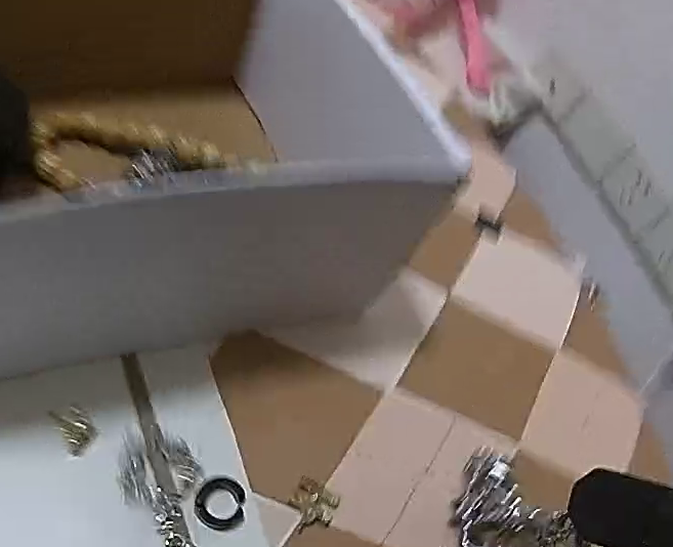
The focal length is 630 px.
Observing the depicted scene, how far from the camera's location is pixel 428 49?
2.835 feet

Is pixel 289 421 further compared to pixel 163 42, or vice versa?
pixel 163 42

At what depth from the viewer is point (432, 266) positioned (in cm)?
23.7

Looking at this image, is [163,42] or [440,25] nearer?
[163,42]

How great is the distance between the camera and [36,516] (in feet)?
0.439

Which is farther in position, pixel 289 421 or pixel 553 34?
pixel 553 34

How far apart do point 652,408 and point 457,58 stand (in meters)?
0.533

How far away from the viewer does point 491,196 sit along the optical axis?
0.279 metres

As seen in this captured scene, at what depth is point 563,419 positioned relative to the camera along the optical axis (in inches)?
8.76

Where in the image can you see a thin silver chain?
(162, 482)

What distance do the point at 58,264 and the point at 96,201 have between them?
20 mm

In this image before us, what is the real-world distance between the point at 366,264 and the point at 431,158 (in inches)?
1.41

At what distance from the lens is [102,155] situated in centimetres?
20.7

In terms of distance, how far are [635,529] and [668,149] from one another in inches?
26.93

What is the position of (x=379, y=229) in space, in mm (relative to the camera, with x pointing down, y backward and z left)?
(-12, -166, -11)

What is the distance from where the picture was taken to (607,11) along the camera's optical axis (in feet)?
2.303

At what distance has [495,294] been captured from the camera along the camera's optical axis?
0.798 ft

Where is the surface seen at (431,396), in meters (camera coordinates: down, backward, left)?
(0.039, -0.203, -0.032)
